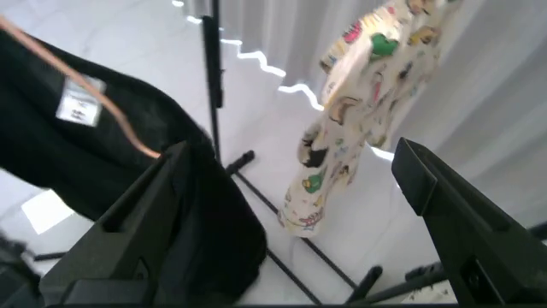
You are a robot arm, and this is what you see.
Comparing how far the surface at [182, 39] and the surface at [338, 220] are from the camera, the farther is the surface at [182, 39].
Looking through the camera, the surface at [455, 161] is about 1.10 m away.
The camera sees the surface at [532, 109] at a depth of 0.82 m.
The surface at [262, 175] is at a depth of 1.28 m.
